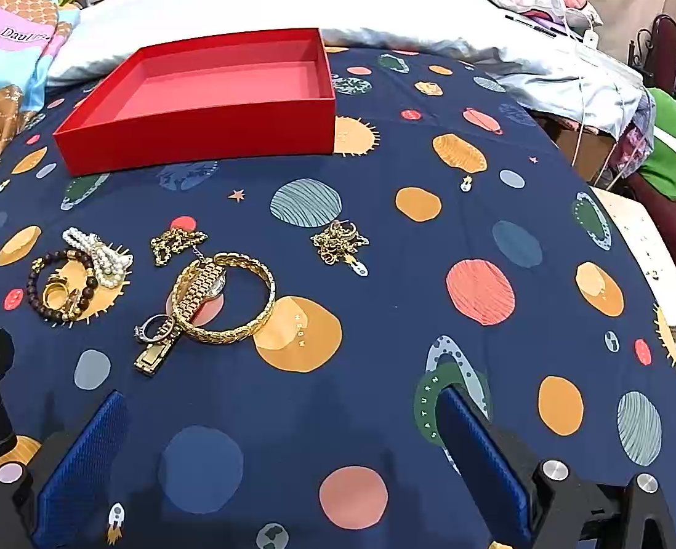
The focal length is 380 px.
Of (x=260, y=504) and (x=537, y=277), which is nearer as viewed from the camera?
(x=260, y=504)

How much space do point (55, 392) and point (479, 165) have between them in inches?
14.03

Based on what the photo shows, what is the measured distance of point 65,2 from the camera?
658mm

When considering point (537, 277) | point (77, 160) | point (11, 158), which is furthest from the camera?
point (11, 158)

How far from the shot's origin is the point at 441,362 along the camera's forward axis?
19.4 centimetres

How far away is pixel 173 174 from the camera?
280 millimetres

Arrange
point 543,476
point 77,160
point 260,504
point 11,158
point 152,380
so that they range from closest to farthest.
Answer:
point 543,476
point 260,504
point 152,380
point 77,160
point 11,158

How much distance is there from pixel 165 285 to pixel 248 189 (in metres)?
0.10

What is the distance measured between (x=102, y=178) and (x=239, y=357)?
220 millimetres

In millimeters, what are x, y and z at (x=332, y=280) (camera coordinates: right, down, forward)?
(-3, 4, 224)

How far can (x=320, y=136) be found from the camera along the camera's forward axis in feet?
0.93

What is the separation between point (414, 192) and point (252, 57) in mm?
312

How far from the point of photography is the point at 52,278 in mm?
202

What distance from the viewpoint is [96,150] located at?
10.34 inches

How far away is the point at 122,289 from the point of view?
210 millimetres

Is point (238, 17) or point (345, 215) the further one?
point (238, 17)

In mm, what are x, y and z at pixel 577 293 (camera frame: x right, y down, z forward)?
(169, 11, 229)

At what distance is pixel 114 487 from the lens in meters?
0.14

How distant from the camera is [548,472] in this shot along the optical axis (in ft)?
0.22

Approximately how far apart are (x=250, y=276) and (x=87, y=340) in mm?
107

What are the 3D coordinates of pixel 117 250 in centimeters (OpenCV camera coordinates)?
(-15.0, -1.8, 23.0)

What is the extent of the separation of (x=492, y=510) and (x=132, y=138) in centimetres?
32.2

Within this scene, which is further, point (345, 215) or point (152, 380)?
point (345, 215)
